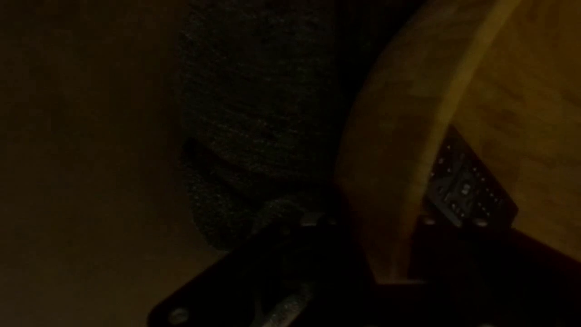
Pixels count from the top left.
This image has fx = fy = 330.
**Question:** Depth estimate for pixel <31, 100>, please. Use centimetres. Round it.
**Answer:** 24

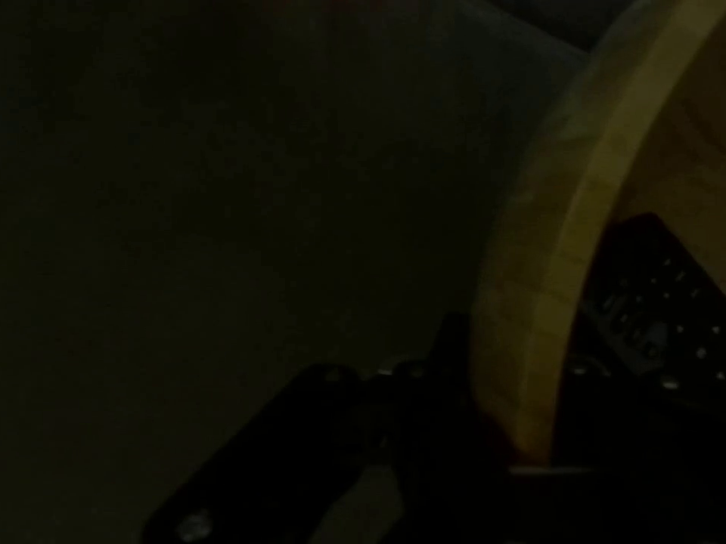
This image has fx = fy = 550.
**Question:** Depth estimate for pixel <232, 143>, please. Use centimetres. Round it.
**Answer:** 23

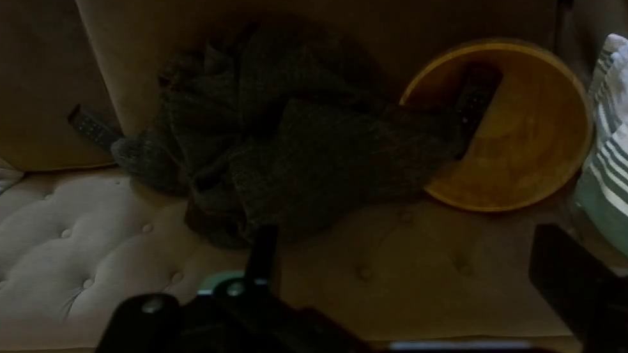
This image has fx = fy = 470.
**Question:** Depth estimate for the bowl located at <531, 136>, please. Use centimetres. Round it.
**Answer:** 76

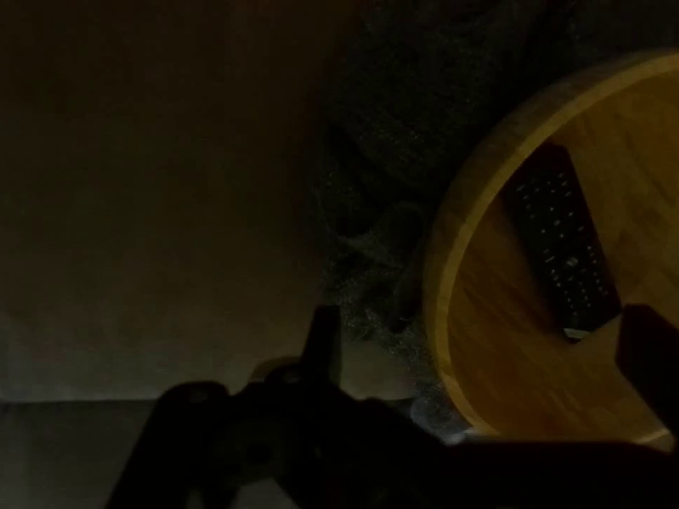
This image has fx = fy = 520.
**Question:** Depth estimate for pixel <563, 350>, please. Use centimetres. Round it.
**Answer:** 36

